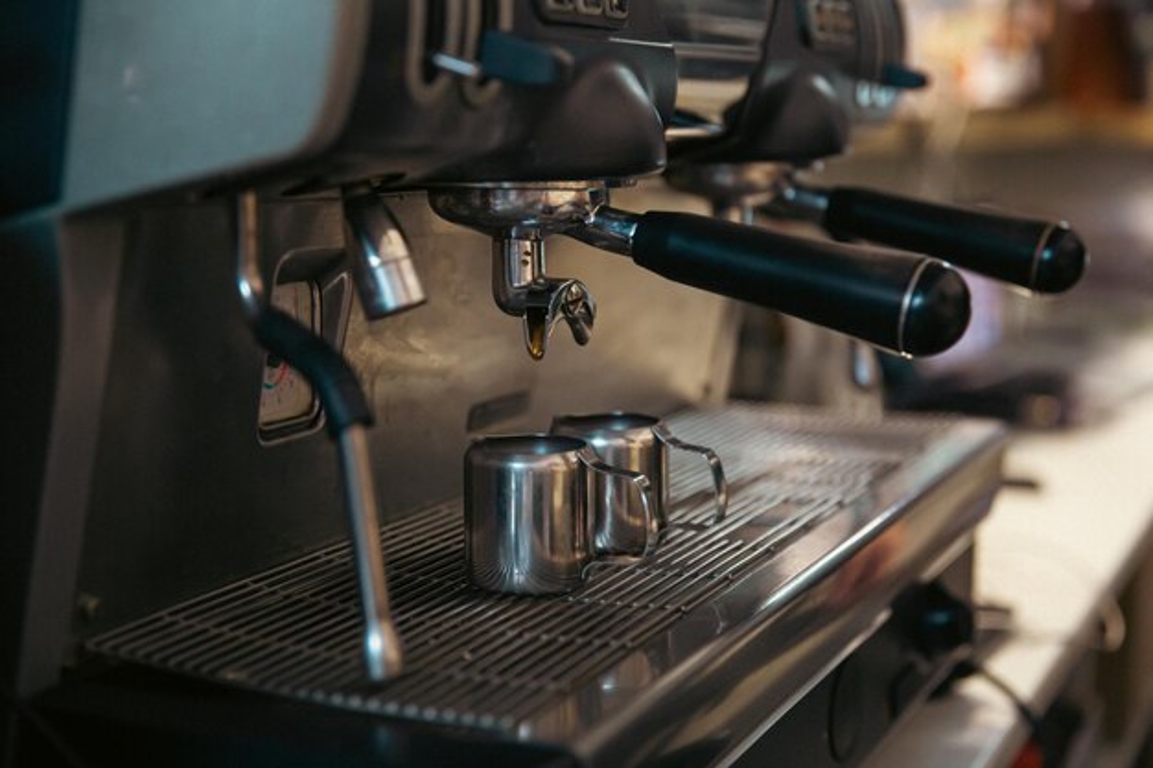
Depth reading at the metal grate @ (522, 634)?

roughly 106.8 cm

